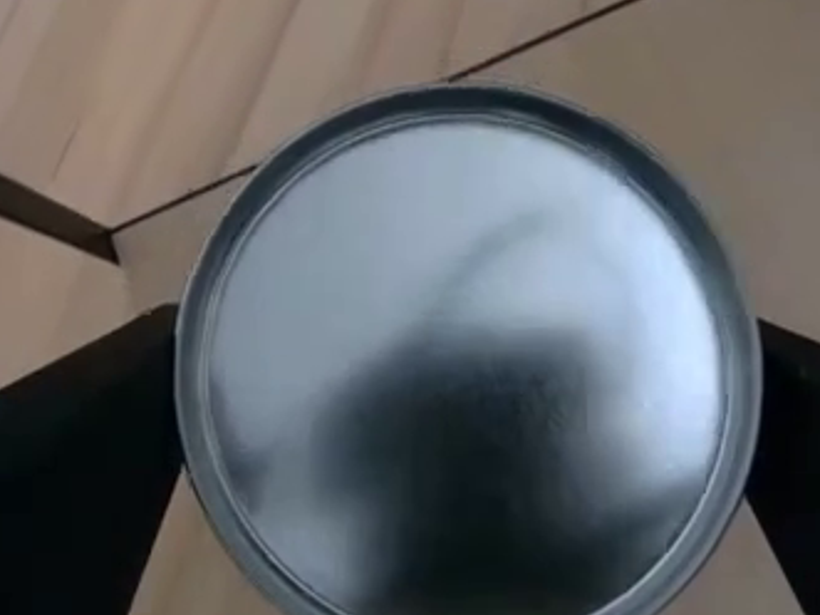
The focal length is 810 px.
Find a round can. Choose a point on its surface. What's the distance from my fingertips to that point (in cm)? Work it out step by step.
Where the fingertips would meet: pixel (469, 355), depth ≈ 11.0 cm
Round can: pixel (469, 383), depth ≈ 9.3 cm
Forward = object depth - fingertip depth = 9.3 - 11.0 = -1.7 cm
Right of the fingertips ≈ -0.1 cm
Down from the fingertips ≈ 0.0 cm
Straight-line distance = √(forward² + right² + down²) = √((-1.7)² + (-0.1)² + 0.0²) = 1.7 cm
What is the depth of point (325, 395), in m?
0.09
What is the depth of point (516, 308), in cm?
9.4
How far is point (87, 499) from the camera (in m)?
0.07
